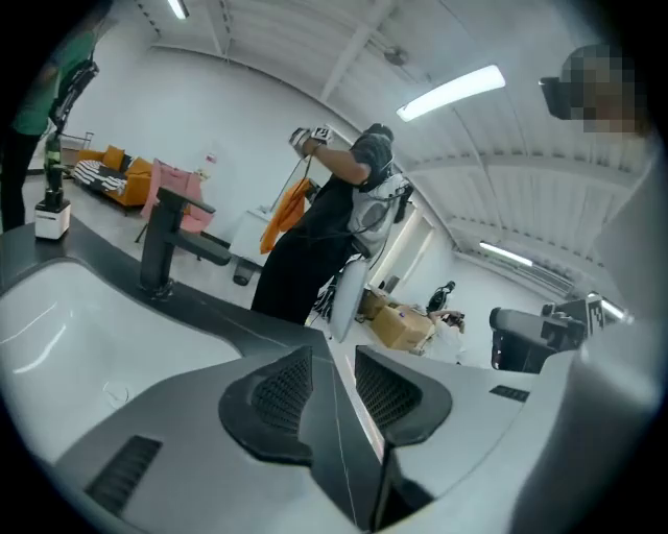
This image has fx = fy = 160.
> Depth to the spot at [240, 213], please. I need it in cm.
The camera is 235.0 cm from the spot at [240, 213].
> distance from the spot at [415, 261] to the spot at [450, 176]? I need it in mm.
Best guess: 2376 mm.
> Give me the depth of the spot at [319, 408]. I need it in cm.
Looks like 21.7 cm.
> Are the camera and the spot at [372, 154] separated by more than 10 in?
Yes.
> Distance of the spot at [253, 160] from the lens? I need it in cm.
Maybe 209.6 cm.
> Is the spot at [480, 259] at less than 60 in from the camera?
No.
